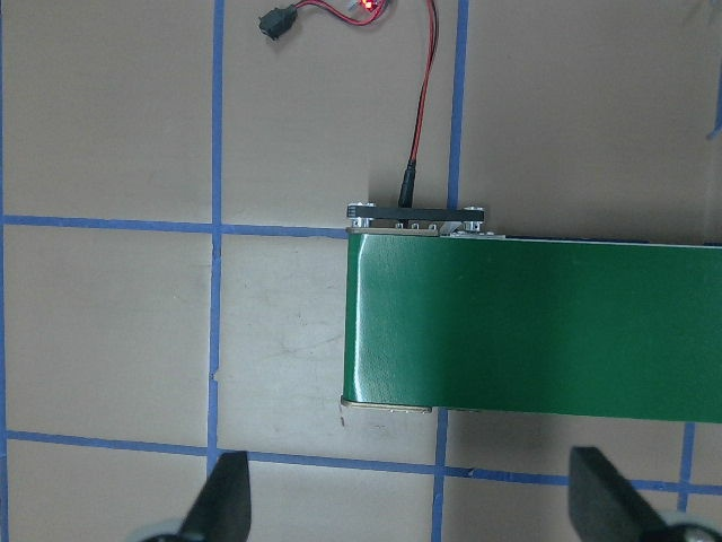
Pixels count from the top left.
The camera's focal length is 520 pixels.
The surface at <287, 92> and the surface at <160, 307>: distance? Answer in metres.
about 0.258 m
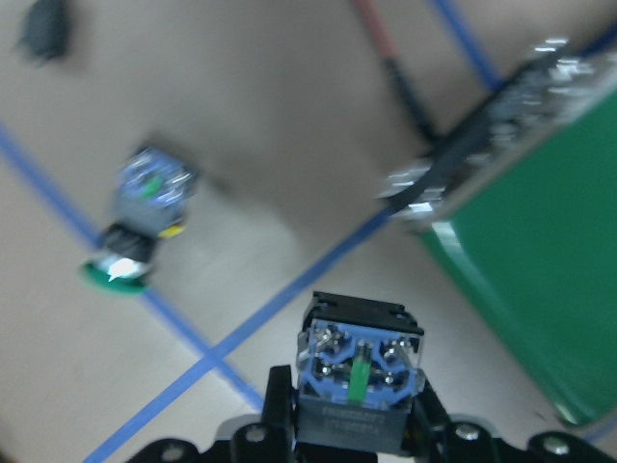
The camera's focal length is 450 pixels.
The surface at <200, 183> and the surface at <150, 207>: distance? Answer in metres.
about 0.038 m
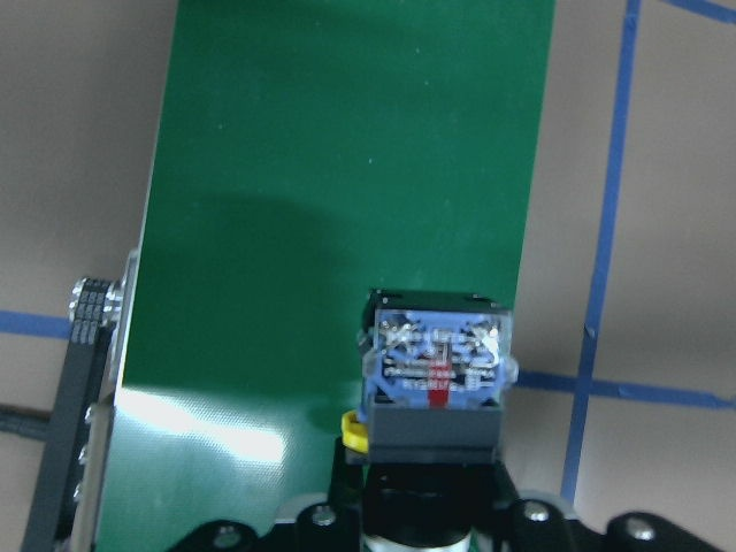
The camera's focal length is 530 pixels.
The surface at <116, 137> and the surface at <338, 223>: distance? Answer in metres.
about 0.128 m
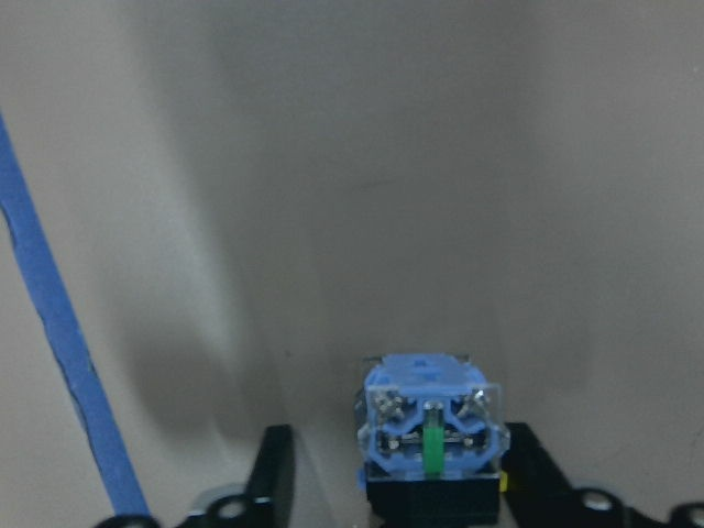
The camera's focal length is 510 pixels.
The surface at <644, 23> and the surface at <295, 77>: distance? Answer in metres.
about 0.098 m
